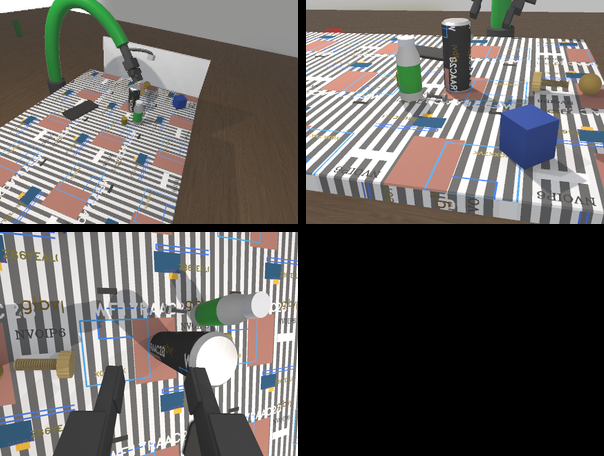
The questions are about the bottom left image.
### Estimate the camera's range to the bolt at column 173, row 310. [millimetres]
242 mm

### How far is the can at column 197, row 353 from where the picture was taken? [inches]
4.7 in

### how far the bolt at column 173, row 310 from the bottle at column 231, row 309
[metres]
0.090 m

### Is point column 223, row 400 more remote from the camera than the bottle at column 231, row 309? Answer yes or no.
yes

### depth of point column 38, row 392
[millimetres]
206 mm

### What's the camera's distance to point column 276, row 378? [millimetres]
343 mm

